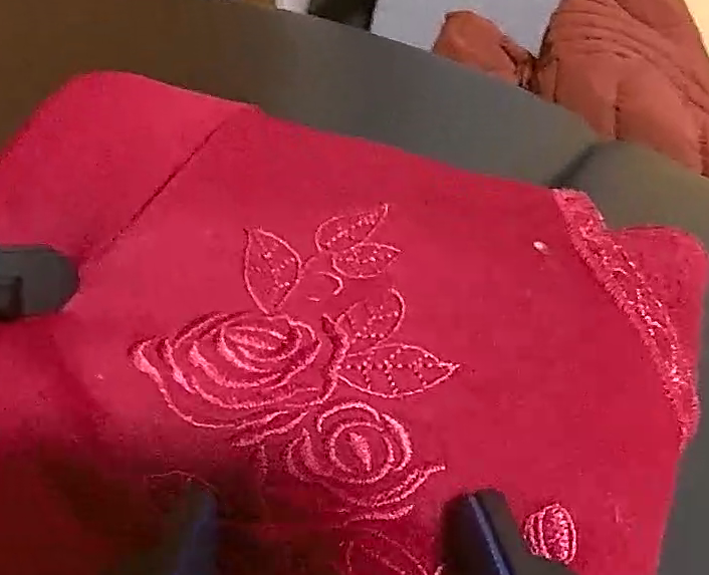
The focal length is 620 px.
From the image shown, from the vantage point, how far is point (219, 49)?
450 mm

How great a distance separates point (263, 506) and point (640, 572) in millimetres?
82

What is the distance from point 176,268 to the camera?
0.546 ft

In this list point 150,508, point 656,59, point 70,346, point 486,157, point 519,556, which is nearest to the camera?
point 519,556

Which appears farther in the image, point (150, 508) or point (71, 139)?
point (71, 139)

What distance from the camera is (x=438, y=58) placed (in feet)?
1.550

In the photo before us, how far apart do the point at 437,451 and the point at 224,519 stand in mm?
46

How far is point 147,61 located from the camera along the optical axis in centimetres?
42.6

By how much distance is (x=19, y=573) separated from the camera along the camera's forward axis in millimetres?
102

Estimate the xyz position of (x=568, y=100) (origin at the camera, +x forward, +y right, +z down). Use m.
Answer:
(0.606, 0.226, -0.200)

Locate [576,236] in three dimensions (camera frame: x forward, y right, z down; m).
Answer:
(0.175, 0.066, -0.016)

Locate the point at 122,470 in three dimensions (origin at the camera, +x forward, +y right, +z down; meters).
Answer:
(0.124, -0.051, 0.039)

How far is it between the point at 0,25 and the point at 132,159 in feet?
1.578

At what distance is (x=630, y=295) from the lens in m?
0.163

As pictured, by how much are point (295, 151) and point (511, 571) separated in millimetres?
151

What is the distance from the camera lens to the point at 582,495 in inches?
4.78

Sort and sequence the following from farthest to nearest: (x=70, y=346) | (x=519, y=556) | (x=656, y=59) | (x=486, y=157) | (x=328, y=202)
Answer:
1. (x=656, y=59)
2. (x=486, y=157)
3. (x=328, y=202)
4. (x=70, y=346)
5. (x=519, y=556)

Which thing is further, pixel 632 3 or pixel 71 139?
pixel 632 3

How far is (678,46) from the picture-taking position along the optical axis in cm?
62.8

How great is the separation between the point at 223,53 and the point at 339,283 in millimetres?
350

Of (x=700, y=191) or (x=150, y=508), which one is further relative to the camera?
(x=700, y=191)

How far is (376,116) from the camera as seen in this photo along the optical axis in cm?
38.1

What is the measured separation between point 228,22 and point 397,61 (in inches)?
6.28
